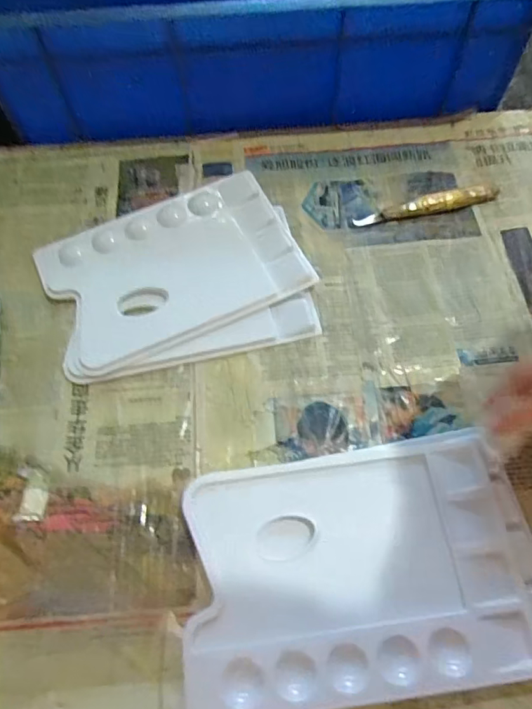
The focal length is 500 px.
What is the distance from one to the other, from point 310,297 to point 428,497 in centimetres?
20.3

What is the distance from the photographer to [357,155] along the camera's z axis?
55.6 cm

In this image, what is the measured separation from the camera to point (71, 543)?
1.231 ft

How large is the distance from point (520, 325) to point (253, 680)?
1.188 ft

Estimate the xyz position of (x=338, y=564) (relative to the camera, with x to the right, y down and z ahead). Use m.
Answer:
(0.052, 0.151, 0.358)

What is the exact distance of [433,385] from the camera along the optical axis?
0.431 meters

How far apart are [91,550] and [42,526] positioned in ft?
0.142

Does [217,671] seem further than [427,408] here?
No

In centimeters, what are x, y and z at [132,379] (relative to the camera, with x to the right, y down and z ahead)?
(-11.8, 2.2, 43.8)

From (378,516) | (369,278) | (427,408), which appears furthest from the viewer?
(369,278)

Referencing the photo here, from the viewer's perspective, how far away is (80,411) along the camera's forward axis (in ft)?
1.403

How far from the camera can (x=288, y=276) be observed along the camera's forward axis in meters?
0.470

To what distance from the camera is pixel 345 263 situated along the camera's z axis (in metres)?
0.492

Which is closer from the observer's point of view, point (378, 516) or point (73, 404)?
point (378, 516)

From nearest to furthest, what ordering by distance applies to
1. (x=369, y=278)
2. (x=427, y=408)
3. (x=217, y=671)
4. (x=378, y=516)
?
1. (x=217, y=671)
2. (x=378, y=516)
3. (x=427, y=408)
4. (x=369, y=278)

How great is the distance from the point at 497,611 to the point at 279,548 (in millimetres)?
155

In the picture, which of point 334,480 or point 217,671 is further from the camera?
point 334,480

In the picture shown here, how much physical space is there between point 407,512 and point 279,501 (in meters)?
0.096

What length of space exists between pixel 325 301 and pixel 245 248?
0.096 m

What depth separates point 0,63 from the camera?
52.0 centimetres

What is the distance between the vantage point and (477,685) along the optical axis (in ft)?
1.060

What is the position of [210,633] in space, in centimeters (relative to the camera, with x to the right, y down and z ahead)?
(-3.8, 18.9, 33.7)

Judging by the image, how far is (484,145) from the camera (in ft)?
1.837
